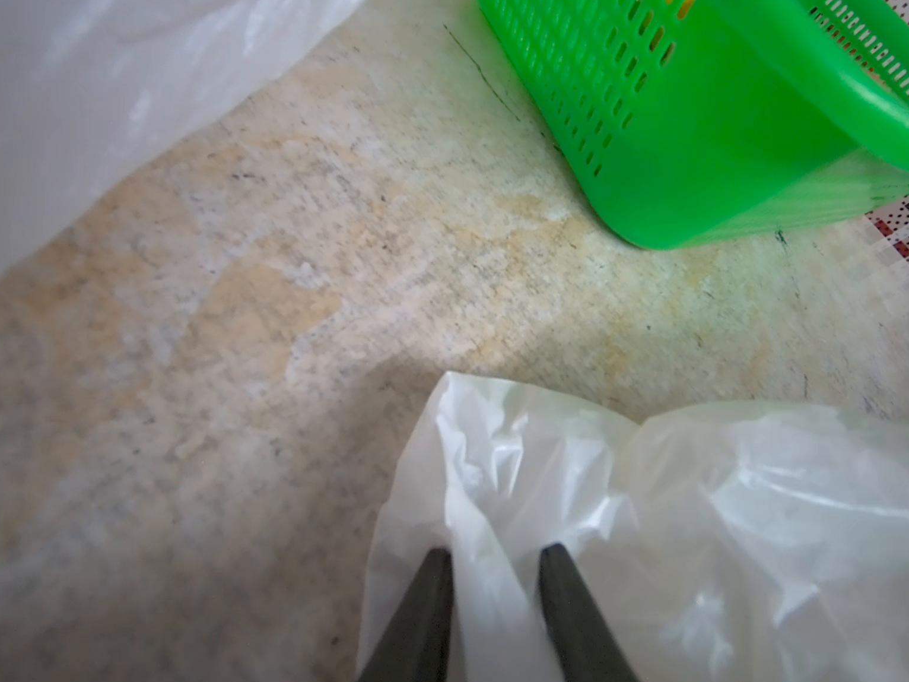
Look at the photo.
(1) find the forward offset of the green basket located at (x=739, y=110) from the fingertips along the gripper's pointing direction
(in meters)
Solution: 0.080
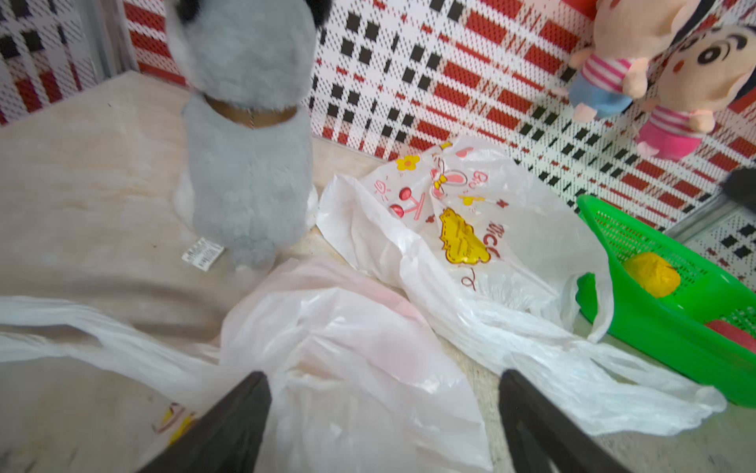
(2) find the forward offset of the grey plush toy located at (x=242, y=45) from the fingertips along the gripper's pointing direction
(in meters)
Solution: 0.151
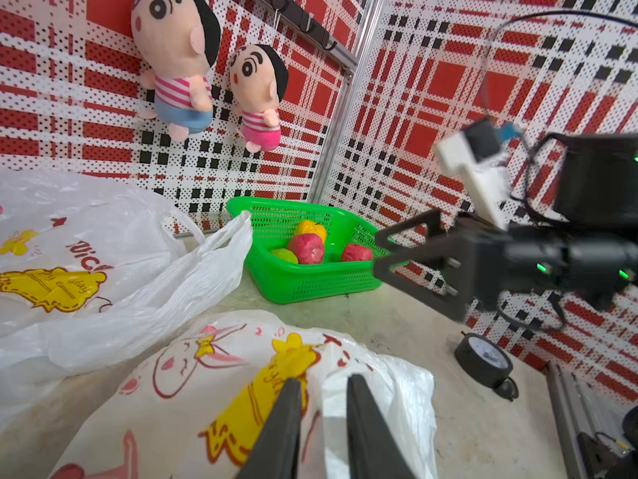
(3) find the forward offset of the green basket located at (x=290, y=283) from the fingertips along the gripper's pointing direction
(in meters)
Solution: 0.296
